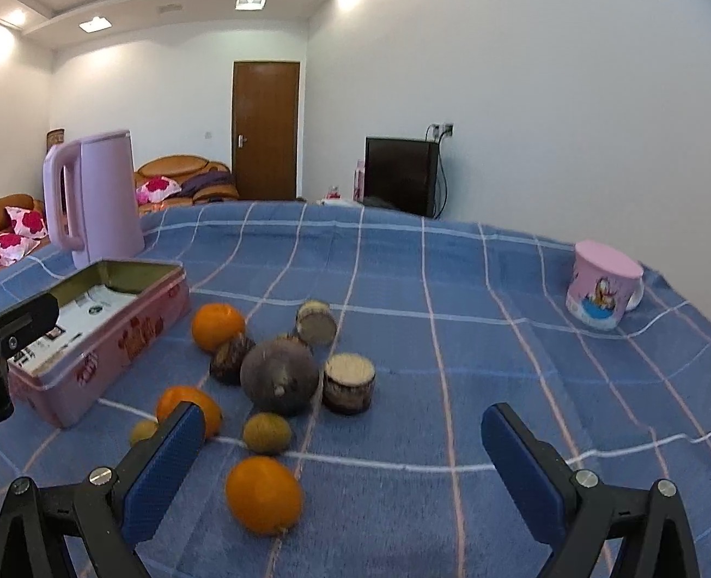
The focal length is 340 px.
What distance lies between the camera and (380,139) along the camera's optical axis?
194.1 centimetres

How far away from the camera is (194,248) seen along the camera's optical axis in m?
0.467

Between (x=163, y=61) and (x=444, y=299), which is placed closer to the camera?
(x=444, y=299)

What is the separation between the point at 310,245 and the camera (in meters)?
0.456

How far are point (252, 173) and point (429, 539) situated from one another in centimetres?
447.1

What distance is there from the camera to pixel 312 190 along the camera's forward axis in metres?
3.917

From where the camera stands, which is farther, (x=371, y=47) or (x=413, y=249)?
(x=371, y=47)

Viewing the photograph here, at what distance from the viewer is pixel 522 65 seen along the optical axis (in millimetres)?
1030

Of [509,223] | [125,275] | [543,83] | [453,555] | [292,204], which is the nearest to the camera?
[453,555]

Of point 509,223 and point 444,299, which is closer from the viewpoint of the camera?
point 444,299

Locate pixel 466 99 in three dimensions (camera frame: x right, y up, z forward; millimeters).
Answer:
(552, 942, 1405)

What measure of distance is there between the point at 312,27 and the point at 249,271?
4459 mm

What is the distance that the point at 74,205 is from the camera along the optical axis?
0.356 meters

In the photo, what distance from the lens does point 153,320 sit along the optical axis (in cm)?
25.7

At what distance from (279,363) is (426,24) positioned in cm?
214.1

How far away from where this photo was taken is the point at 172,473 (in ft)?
0.239

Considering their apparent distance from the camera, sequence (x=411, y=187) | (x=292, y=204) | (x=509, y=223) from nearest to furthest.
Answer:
(x=292, y=204), (x=509, y=223), (x=411, y=187)

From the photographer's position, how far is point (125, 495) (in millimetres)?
50

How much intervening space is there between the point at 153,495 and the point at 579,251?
17.39 inches

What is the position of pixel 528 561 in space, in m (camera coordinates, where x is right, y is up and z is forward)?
(0.088, -0.132, 0.107)

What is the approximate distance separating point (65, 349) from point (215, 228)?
305 millimetres

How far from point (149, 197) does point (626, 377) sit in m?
3.649

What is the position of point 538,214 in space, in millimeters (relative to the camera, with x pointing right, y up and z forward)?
(722, 302, 1158)
